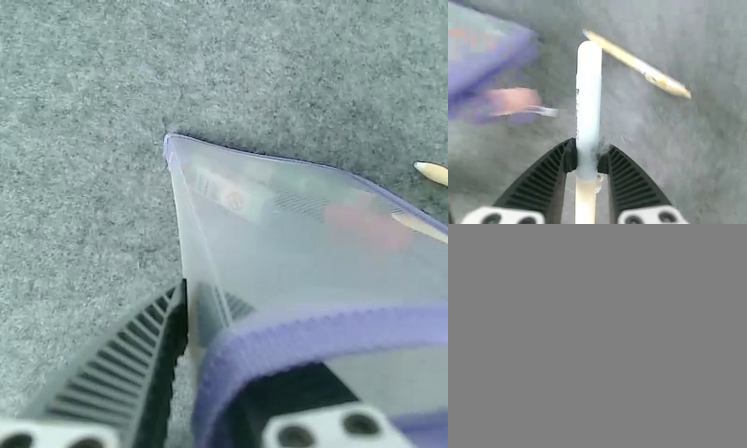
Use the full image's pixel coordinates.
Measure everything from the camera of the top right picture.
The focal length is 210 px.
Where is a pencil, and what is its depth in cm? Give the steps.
Position in the image: (639, 65)
Endpoints: (583, 34), (691, 97)
Size in the image = sqrt((691 - 583)**2 + (97 - 34)**2) = 125 px
Physical size ~ 15.6 cm
Depth = focal length * physical size / size in the image = 210 * 15.6 / 125 = 26.2 cm
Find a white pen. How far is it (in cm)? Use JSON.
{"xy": [588, 93], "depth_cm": 12.0}
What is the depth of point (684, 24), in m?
0.260
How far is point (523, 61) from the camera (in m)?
0.260
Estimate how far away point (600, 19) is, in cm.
25.8
